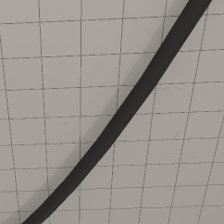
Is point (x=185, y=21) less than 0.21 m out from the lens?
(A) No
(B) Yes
B

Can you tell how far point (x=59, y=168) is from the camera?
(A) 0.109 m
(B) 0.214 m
B

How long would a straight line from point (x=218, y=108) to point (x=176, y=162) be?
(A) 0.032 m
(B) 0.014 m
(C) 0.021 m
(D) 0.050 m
A

